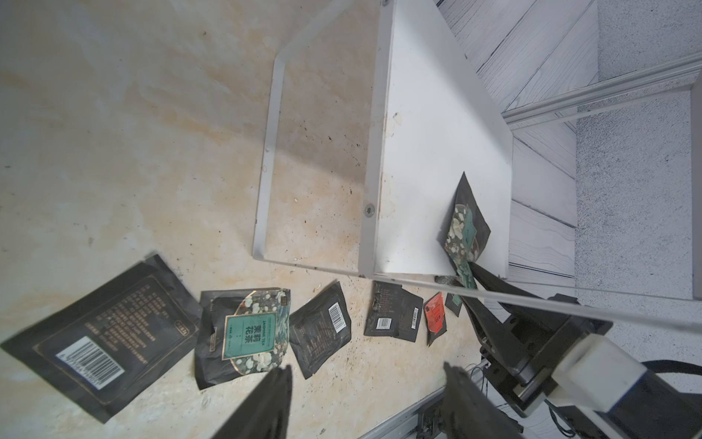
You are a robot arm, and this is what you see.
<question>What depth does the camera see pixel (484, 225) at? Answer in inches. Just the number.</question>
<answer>9.8</answer>
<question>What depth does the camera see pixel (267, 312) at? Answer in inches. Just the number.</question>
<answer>10.3</answer>
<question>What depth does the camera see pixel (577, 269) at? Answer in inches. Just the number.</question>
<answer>25.4</answer>
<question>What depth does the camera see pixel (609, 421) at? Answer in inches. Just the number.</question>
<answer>4.5</answer>
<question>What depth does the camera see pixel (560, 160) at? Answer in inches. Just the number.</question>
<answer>27.9</answer>
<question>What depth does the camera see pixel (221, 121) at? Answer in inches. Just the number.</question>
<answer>9.5</answer>
